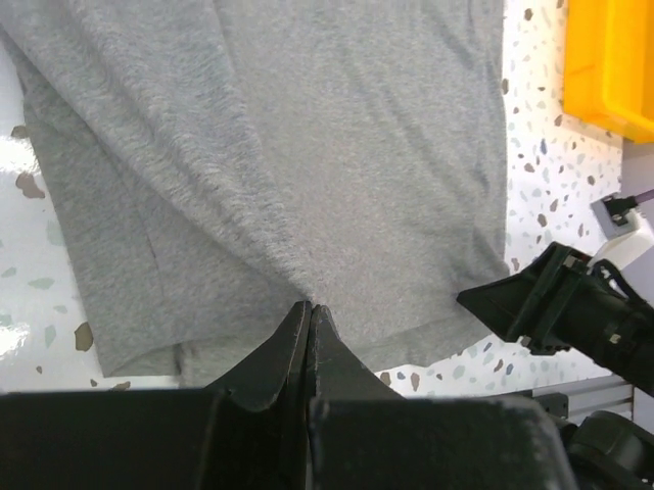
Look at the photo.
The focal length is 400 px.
> Compute the depth of point <123, 175> in camera coordinates.
a: 28.2 cm
b: 7.2 cm
c: 17.9 cm
d: 11.4 cm
a
> i need the depth for point <90, 472>
2.9 cm
> quick check: point <395, 89> or point <199, 304> closer to cam?
a: point <199, 304>
b: point <395, 89>
a
> How far is point <601, 44> from where the picture was taken?
a: 461.1 cm
b: 220.4 cm
c: 105.4 cm
d: 50.4 cm
d
> Determine whether point <547, 172> is located at a distance greater than 100 cm from the camera.
a: Yes
b: No
b
